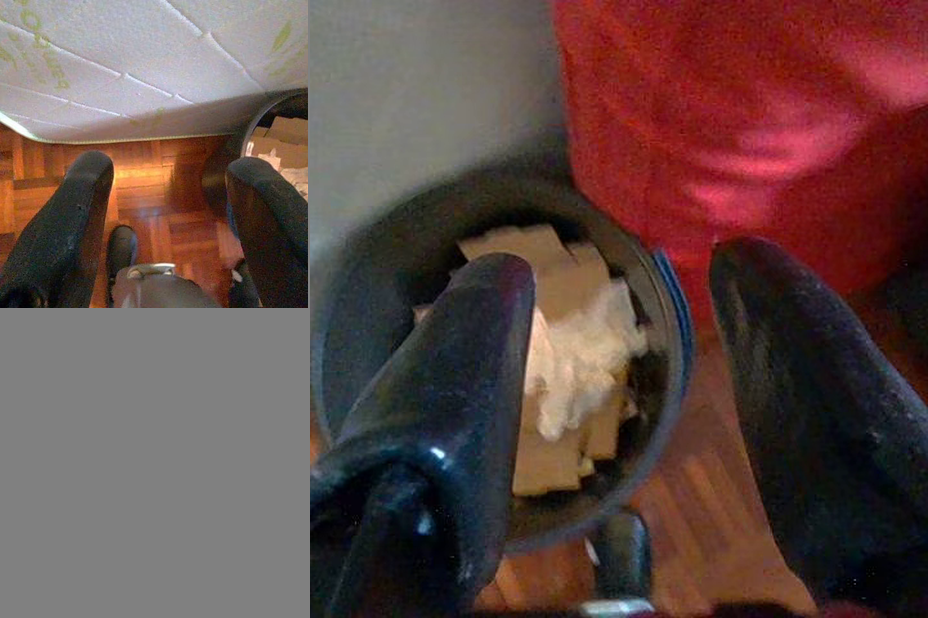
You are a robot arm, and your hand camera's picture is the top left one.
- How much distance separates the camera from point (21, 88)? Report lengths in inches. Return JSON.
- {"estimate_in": 12.0}
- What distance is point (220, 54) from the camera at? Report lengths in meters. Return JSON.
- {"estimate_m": 0.277}
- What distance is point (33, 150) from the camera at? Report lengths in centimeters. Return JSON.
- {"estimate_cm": 63.5}
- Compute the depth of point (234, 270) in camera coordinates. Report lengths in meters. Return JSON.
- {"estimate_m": 0.646}
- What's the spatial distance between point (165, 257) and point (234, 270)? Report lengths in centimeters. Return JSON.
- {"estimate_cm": 17.5}
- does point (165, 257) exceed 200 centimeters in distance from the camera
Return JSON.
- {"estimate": false}
